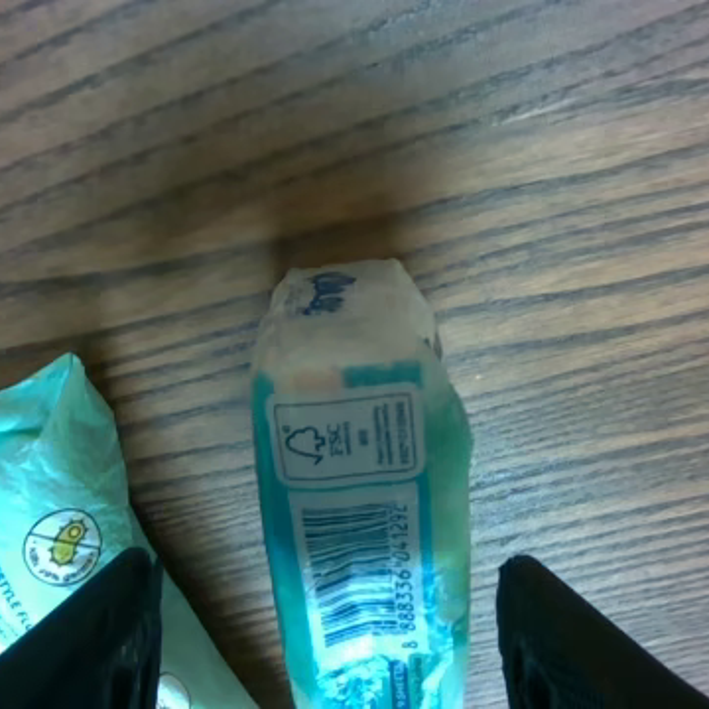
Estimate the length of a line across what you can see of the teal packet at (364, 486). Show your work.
Real span: about 2.7 cm
Opposite edges: (260, 494), (468, 480)
Apparent span = sqrt((468 - 260)^2 + (494 - 480)^2) = 208 px
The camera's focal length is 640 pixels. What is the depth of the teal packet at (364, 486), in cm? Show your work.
Depth = focal length * real span / apparent span = 640 * 2.7 / 208 = 8.3 cm
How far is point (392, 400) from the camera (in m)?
0.08
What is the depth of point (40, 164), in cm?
11.6
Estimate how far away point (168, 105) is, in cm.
11.3
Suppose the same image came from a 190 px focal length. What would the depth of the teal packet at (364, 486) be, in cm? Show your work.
Depth = focal length * real span / apparent span = 190 * 2.7 / 208 = 2.5 cm
